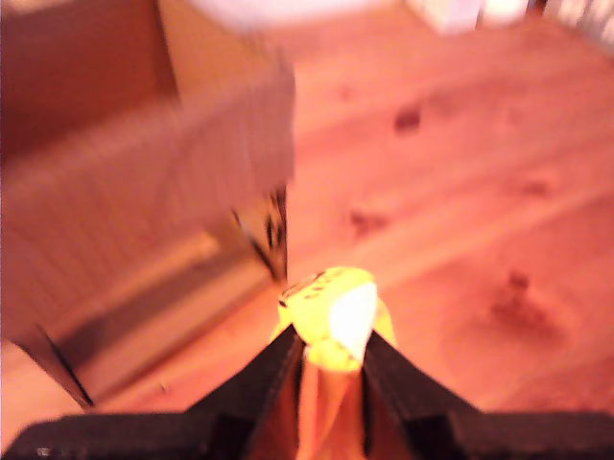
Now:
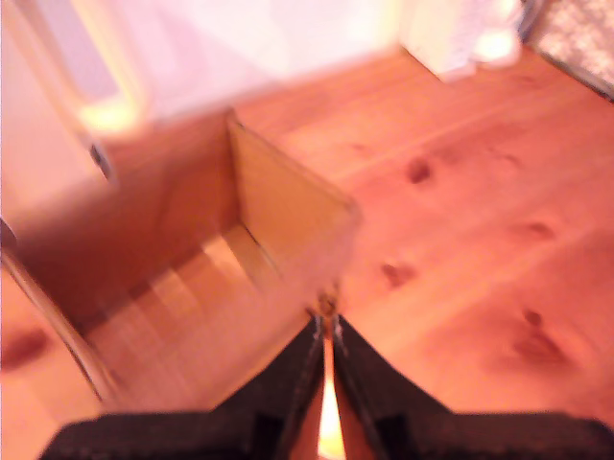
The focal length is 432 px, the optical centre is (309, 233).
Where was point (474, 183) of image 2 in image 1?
[466, 135]
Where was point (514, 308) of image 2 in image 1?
[499, 269]
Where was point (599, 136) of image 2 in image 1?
[609, 98]
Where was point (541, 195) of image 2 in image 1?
[540, 151]
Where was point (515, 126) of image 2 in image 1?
[518, 80]
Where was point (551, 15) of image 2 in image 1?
out of view
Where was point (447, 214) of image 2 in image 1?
[432, 164]
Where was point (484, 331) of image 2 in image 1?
[460, 289]
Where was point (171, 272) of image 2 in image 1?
hidden
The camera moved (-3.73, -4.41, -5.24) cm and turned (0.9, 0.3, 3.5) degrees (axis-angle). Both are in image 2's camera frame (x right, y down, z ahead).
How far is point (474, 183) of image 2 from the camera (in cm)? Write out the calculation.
Same point in image 1: (466, 135)
Lens distortion: small
Without the rotation = (466, 135) rotated by (-0.9, -0.3, -3.5) degrees = (457, 133)
Parallax in y = 133 − 183 = -50 px
Pixels from centre = 133 − 233 = -100 px
Depth = (focal length × move down − pixels from centre × move ahead) ÷ parallax = (432 × (-4.41) − (-100) × (-5.24)) ÷ (-50) = (-1905.12 − 524) ÷ (-50) = -2429.12 ÷ (-50) = 48.6 cm
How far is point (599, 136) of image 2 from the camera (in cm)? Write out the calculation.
Same point in image 1: (609, 98)
Lens distortion: small
Without the rotation = (609, 98) rotated by (-0.9, -0.3, -3.5) degrees = (596, 88)
Parallax in y = 88 − 136 = -48 px
Pixels from centre = 88 − 233 = -145 px
Depth = (focal length × move down − pixels from centre × move ahead) ÷ parallax = (432 × (-4.41) − (-145) × (-5.24)) ÷ (-48) = (-1905.12 − 759.8) ÷ (-48) = -2664.92 ÷ (-48) = 55.5 cm
